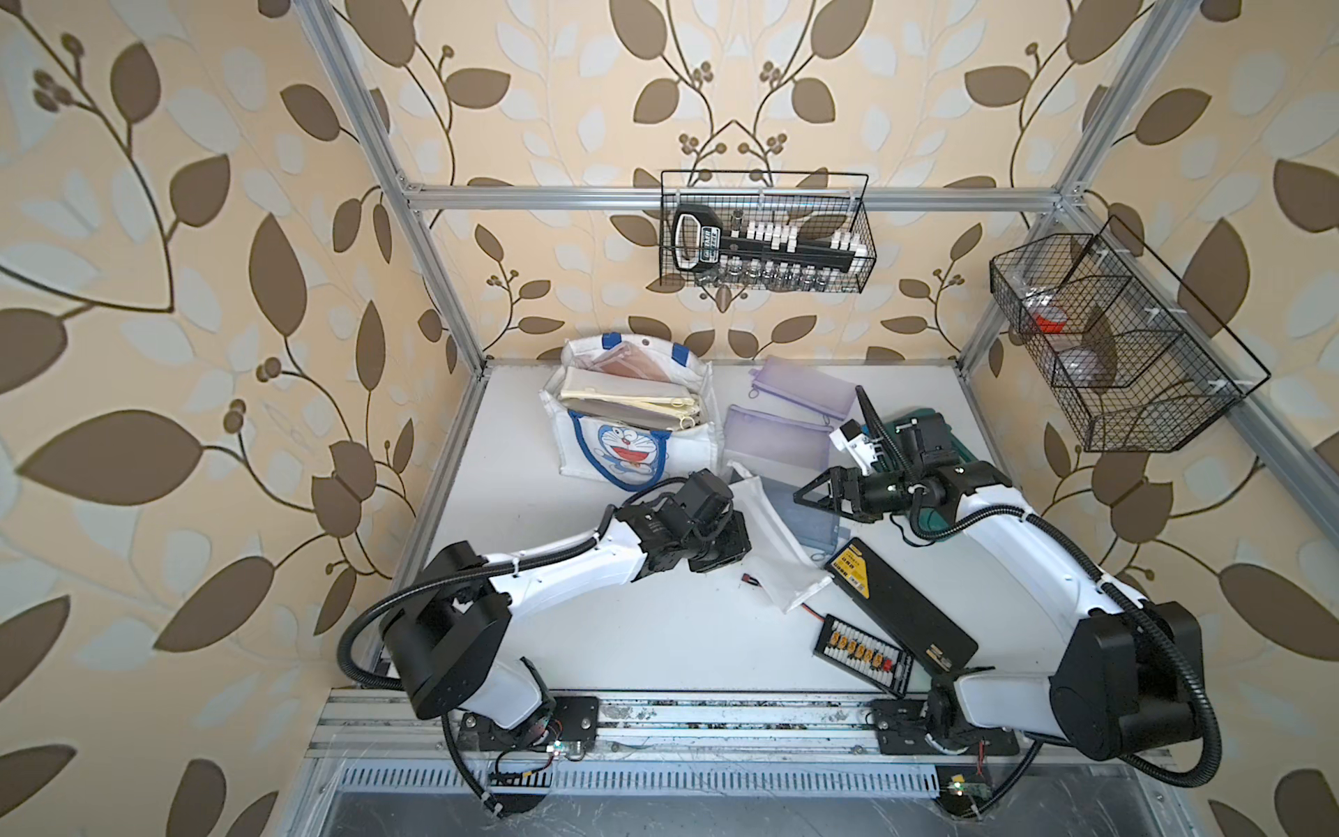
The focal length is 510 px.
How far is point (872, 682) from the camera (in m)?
0.79
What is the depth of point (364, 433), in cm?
87.0
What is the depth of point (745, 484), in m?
0.90
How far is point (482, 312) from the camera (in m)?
1.17
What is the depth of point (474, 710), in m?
0.55
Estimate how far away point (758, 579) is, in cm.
80.3
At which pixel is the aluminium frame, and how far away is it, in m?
(621, 728), 0.762 m
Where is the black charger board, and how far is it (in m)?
(886, 665), 0.794 m
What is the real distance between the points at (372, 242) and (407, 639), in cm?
73.6
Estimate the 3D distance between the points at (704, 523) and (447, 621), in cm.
31.4
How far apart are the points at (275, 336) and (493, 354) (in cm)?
58.7
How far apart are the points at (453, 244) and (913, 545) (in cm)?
99.3
